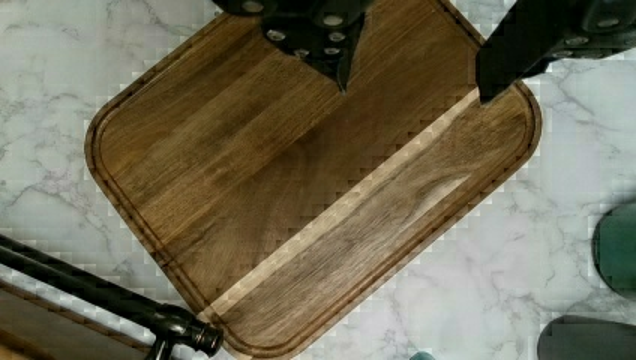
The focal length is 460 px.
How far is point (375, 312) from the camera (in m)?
0.454
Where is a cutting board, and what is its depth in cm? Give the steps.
Position in the image: (300, 195)
Edges: (213, 21), (410, 259)
Size in pixels = sqrt((410 - 213)**2 + (259 - 21)**2) = 309 px
Real size ~ 31.4 cm
Distance from the camera = focal length * real size / size in pixels = 460 * 31.4 / 309 = 46.7 cm
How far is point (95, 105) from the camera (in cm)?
47.8
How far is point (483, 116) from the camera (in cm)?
46.5
